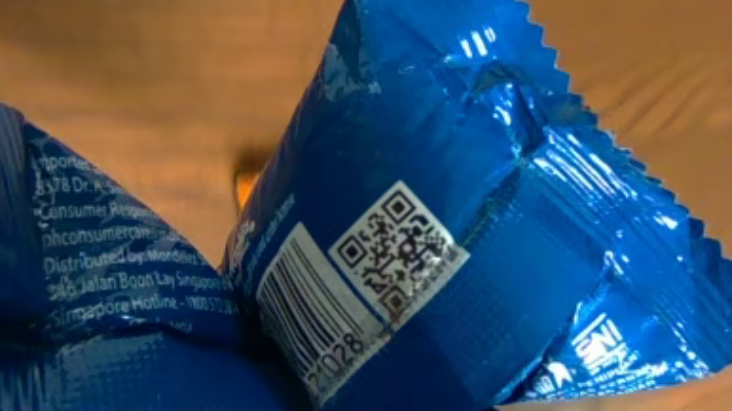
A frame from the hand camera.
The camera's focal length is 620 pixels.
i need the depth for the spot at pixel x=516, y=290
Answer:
approximately 0.069 m
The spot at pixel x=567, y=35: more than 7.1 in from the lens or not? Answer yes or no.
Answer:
yes
